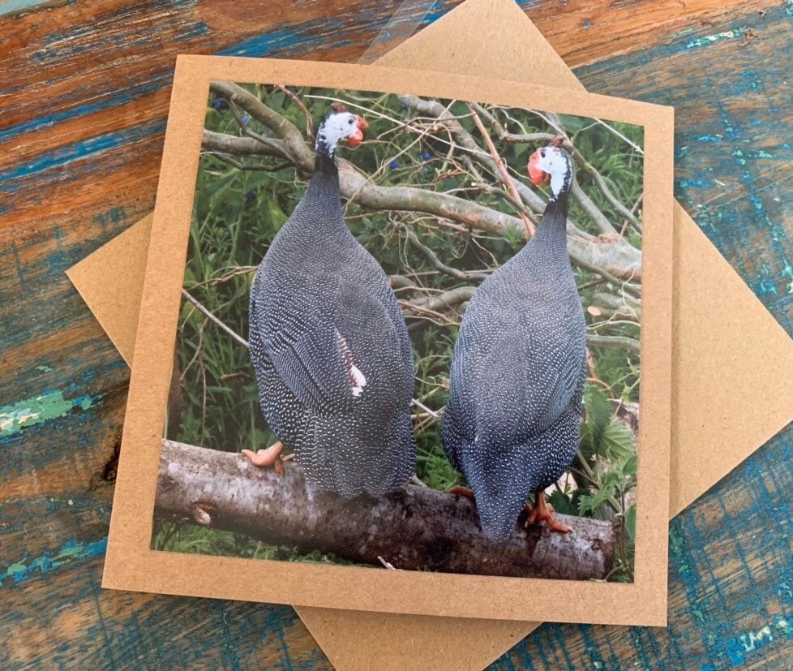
Depth estimate for the kraft brown card at column 375, row 352, please.
29.8 cm
What's the distance from my viewpoint to point column 146, row 410?
29.7 cm
what is distance between the kraft brown card at column 375, row 352 and point column 378, row 246
3.2 cm
What's the range from the camera to point column 225, row 122?
31.4 cm
What distance separates point column 378, row 246 from the camera?
30.8 cm
